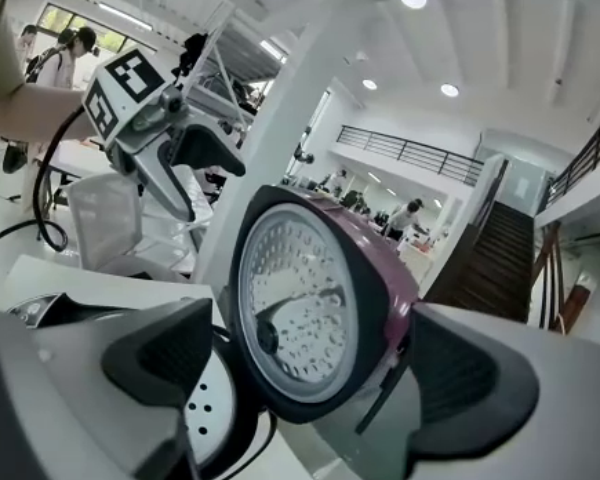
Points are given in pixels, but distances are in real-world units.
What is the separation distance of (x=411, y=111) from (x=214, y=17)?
6357mm

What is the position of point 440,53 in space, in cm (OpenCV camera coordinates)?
(352.5, -447.3, 319.6)

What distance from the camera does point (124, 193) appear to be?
2.768 feet

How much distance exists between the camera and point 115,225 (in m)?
0.805

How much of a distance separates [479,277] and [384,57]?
615.4cm

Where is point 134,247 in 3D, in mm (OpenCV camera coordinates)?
(-978, 79, 1066)

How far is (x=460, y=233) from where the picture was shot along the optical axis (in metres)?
1.896

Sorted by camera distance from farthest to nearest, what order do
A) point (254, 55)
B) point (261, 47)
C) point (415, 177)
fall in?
1. point (415, 177)
2. point (254, 55)
3. point (261, 47)

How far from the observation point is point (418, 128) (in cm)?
544.9

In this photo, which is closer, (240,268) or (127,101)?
(127,101)

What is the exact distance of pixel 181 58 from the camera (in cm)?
116.6

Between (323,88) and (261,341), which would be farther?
(323,88)

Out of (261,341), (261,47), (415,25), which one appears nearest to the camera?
(261,341)

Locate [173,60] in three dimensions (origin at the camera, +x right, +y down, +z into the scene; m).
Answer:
(-3.339, -4.392, 3.586)

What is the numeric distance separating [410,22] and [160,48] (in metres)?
6.097

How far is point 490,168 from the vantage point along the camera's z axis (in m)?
1.782

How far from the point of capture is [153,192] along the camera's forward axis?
18.7 cm

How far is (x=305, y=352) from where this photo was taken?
226 mm

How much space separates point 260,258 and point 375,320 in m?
0.191

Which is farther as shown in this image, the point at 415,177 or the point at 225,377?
the point at 415,177

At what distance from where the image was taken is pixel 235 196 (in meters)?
1.145

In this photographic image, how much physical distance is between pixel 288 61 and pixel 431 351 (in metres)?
1.435

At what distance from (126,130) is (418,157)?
6986 millimetres
